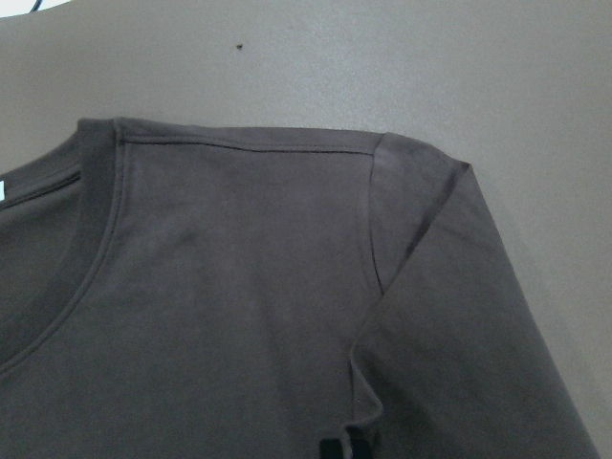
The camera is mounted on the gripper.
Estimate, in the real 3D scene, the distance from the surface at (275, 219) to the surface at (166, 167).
Around 0.063 metres.
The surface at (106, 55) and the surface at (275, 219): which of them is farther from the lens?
The surface at (106, 55).
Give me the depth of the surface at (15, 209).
Around 0.219 metres.
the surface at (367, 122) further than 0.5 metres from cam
No.
